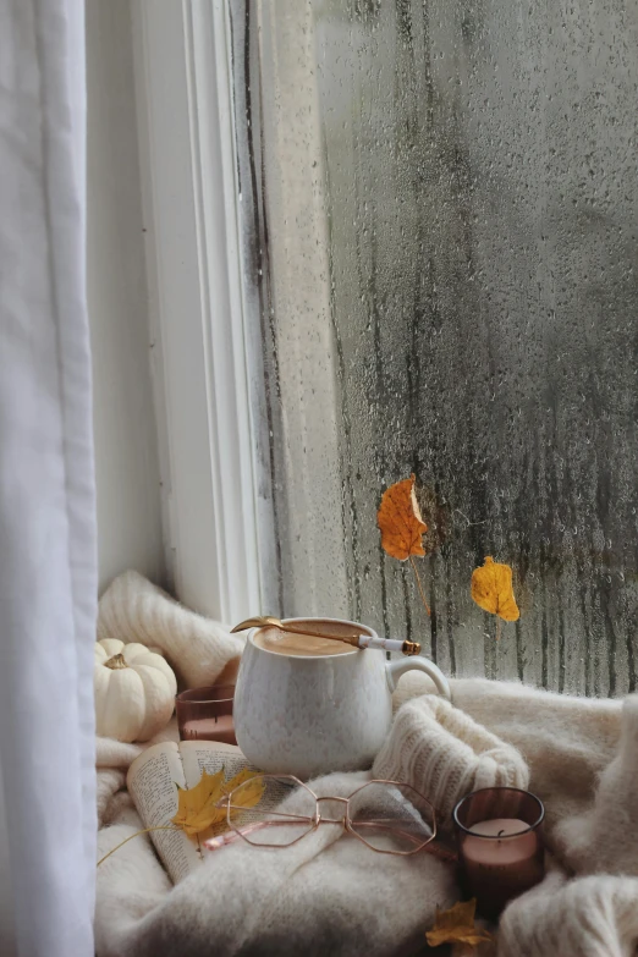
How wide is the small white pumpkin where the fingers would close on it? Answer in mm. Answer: 73
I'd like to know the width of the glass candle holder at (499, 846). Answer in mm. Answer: 48
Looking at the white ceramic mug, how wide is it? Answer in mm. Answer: 138
